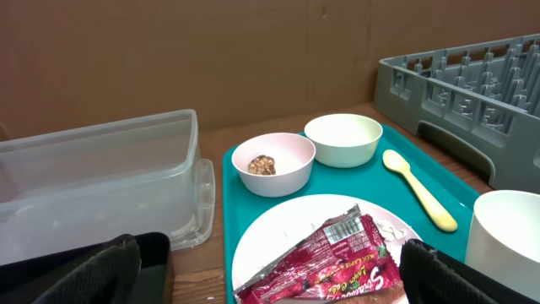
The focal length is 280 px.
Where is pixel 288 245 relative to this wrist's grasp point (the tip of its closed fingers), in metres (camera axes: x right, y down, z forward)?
(0.020, 0.063, 0.190)

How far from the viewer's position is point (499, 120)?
1.113 feet

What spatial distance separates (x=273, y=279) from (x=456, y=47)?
66.5cm

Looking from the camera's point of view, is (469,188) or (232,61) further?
(232,61)

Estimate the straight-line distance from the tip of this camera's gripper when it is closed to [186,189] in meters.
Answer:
0.218

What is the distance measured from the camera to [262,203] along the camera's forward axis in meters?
0.365

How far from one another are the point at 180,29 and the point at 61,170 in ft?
1.027

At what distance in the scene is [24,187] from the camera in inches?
16.94

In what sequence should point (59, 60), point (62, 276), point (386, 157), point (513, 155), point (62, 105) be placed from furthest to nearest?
point (62, 105) > point (59, 60) > point (386, 157) > point (513, 155) > point (62, 276)

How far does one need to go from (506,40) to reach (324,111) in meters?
0.430

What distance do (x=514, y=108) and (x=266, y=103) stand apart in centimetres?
41.9

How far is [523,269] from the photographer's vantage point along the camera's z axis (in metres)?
0.169

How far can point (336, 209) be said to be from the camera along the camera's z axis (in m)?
0.318

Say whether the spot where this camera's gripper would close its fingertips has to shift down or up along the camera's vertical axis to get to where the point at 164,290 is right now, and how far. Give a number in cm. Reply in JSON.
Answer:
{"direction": "down", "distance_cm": 8.9}

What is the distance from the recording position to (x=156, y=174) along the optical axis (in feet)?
0.899

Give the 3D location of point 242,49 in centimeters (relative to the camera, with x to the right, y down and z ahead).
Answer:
(-5.6, -20.4, 54.2)

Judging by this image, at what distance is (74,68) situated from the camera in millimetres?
507

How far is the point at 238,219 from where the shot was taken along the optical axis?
1.130 ft

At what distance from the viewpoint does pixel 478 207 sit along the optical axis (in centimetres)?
20.4

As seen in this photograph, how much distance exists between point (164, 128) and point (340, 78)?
389 millimetres

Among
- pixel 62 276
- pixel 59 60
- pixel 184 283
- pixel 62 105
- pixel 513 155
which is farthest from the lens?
pixel 62 105

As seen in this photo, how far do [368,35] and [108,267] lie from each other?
618 mm

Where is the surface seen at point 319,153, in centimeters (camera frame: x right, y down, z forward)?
(7.2, 0.1, 40.9)

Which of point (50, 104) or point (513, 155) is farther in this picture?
point (50, 104)

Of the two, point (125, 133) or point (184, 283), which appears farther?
point (125, 133)

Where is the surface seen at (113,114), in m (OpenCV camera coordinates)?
(-0.325, -0.078, 0.562)

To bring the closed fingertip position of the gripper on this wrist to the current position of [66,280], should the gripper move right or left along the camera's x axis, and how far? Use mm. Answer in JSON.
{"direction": "left", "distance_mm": 46}
